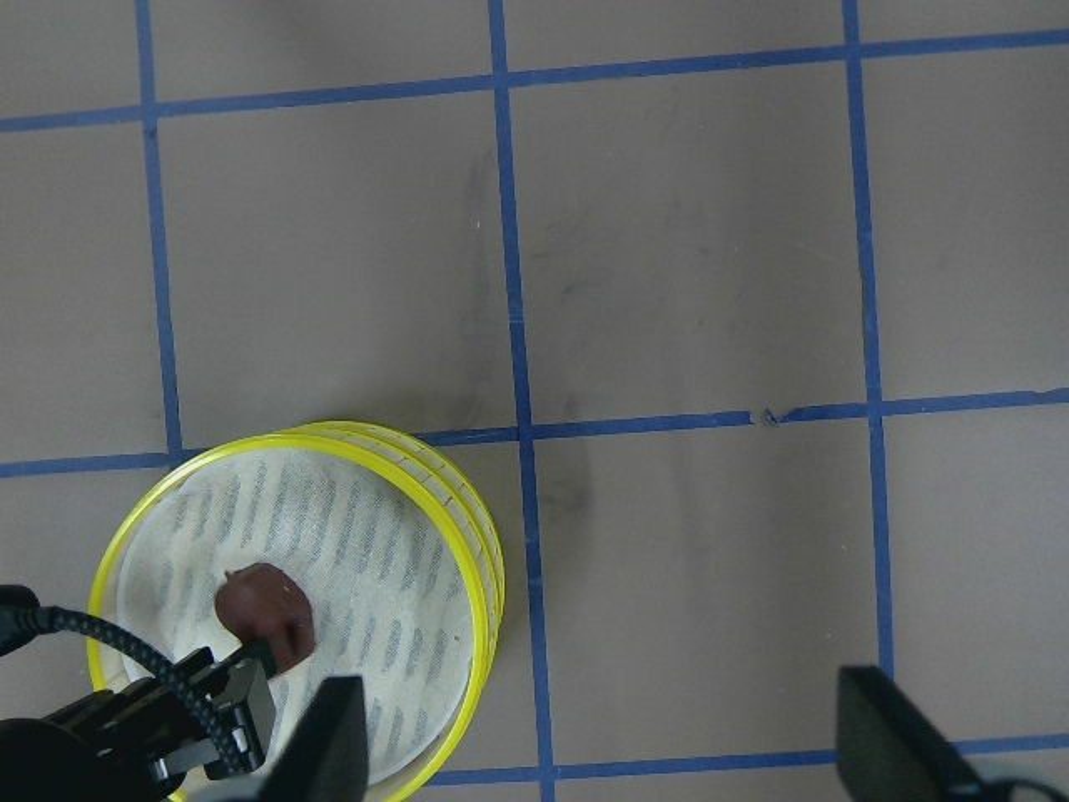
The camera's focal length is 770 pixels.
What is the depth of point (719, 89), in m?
0.519
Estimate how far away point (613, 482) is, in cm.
53.1
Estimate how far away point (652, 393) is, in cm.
52.8
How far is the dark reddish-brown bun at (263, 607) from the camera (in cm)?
42.5
